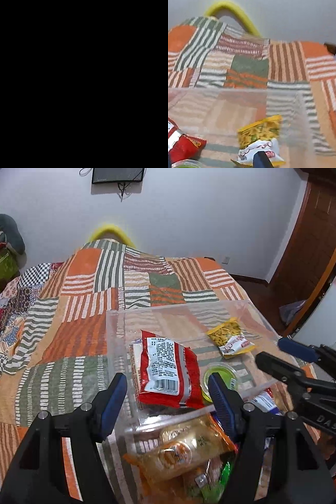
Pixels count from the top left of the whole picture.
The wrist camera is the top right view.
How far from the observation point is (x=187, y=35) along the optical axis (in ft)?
2.180

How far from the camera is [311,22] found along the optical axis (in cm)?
140.9

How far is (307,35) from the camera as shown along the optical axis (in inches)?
58.42

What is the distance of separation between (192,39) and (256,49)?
0.242 metres

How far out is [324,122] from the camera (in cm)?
38.0

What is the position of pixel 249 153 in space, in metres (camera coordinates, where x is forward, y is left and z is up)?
(0.203, 0.002, -0.081)

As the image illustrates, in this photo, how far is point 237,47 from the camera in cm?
68.3

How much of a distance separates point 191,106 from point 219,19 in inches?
48.48

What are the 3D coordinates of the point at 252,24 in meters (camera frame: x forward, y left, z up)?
(1.455, -0.021, 0.495)

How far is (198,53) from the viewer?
575mm

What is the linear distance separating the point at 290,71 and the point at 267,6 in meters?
1.004

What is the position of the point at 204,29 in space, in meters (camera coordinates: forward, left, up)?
(0.708, 0.185, 0.228)

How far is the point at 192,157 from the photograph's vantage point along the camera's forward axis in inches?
8.40

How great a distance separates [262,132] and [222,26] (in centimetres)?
63.5

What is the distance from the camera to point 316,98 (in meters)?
0.447

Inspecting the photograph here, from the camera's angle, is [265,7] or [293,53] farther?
[265,7]

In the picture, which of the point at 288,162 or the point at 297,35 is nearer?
the point at 288,162

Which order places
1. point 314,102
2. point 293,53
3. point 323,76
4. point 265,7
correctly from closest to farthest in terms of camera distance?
point 314,102
point 323,76
point 293,53
point 265,7

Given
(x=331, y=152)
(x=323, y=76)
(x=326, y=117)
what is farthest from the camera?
(x=323, y=76)

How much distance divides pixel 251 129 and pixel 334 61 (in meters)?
0.420

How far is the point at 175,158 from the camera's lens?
18.7cm

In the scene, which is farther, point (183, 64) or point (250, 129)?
point (183, 64)

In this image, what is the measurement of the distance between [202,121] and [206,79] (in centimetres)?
19.9
